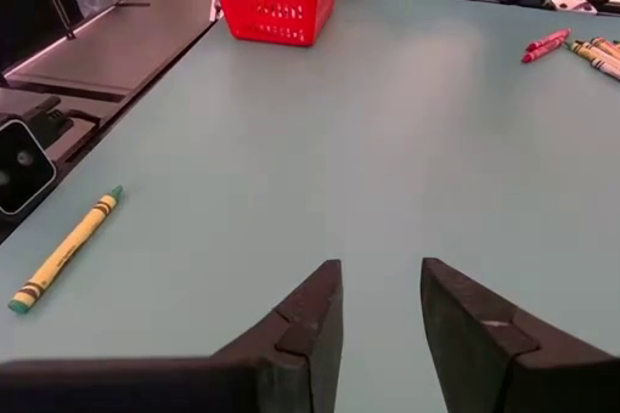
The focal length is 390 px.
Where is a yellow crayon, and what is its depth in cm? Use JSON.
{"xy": [31, 292], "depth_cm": 19.4}
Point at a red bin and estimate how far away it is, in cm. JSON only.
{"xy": [276, 21], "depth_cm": 39.8}
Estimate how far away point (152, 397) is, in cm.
3.4
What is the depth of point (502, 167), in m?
0.296
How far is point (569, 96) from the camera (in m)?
0.377
